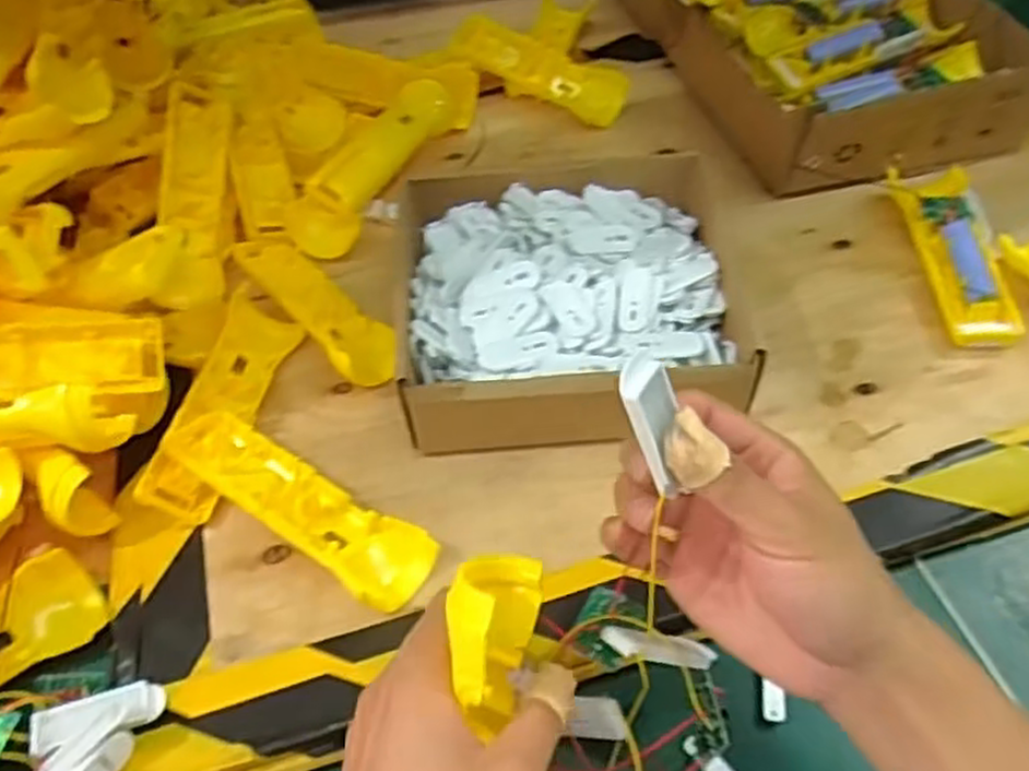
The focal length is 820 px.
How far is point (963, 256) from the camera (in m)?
0.548
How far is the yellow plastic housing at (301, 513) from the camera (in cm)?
45.4
